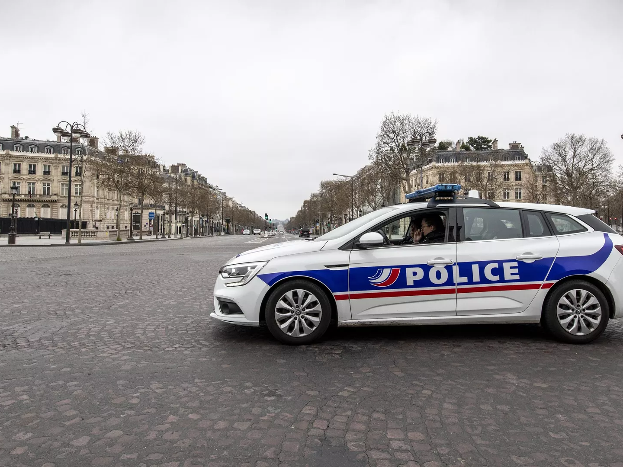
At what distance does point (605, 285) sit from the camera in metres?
4.87

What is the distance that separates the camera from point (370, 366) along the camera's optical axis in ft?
13.5

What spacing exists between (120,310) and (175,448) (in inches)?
190

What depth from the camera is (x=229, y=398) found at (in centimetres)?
340

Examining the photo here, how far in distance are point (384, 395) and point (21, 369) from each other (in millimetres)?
3312

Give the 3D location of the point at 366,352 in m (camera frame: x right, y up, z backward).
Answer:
(0.58, -1.26, -4.58)

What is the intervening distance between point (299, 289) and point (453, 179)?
55.9 meters

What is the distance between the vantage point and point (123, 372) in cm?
402

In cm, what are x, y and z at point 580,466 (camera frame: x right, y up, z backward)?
(152, -131, -240)

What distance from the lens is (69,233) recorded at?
116 feet

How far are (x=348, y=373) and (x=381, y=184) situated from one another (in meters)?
54.0

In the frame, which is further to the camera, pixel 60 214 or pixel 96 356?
pixel 60 214

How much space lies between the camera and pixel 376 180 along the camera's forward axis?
56316 millimetres

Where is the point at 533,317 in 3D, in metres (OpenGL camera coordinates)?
(2.55, -0.96, -4.91)

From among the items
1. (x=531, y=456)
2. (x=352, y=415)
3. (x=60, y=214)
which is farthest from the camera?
(x=60, y=214)

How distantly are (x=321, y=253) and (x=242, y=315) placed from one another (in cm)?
111

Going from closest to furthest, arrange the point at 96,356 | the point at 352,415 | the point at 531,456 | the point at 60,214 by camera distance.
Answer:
the point at 531,456 → the point at 352,415 → the point at 96,356 → the point at 60,214

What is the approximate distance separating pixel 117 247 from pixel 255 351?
31.7 meters

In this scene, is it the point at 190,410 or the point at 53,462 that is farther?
the point at 190,410

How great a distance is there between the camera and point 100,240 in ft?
157

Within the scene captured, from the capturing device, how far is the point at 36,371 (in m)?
4.09

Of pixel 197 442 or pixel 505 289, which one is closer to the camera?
pixel 197 442

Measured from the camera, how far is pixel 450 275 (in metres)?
4.79
